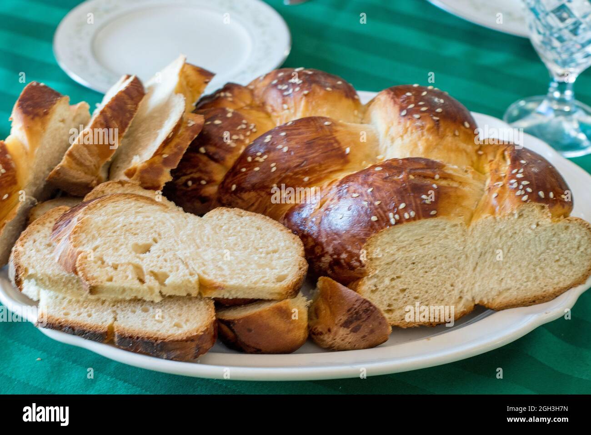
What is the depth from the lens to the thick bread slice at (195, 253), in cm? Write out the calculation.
Edges: (53, 242), (303, 251)
Real size across the line of sight ≈ 12.2 cm
Size in the image = √((303 - 53)² + (251 - 242)²) = 250 px
Focal length ≈ 970 px
Depth = focal length × real size / size in the image = 970 × 12.2 / 250 = 47.3 cm
